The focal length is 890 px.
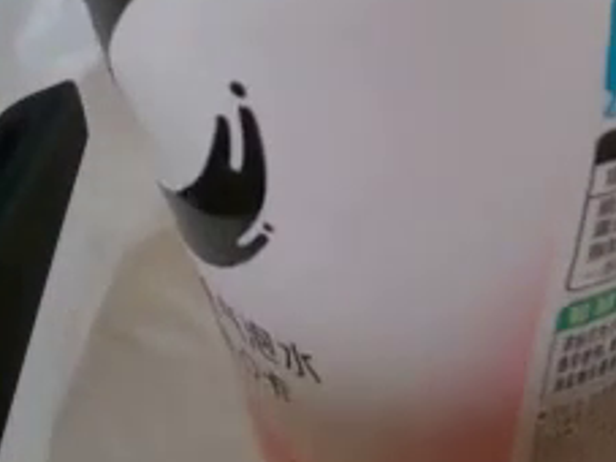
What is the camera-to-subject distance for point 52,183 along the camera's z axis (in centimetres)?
10.7

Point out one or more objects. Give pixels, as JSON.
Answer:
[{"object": "bottle", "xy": [427, 88]}]

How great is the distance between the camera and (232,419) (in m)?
0.195

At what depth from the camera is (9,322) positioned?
0.313 feet

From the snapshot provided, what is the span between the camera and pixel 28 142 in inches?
4.13

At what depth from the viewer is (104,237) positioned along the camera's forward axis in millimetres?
200
